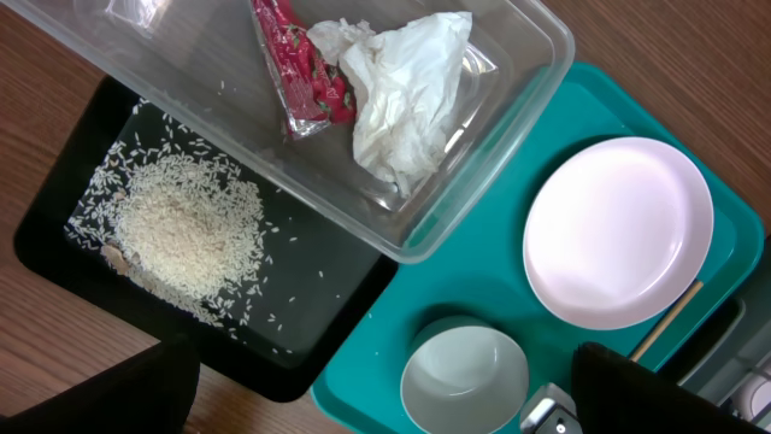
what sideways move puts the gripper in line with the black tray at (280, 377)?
left 106mm
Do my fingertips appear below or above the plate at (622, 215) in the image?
below
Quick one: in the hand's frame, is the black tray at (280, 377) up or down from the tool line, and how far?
down 239mm
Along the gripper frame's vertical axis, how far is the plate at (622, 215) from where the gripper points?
down 92mm
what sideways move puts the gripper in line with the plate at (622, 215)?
right 230mm
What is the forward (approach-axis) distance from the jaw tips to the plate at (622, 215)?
273mm
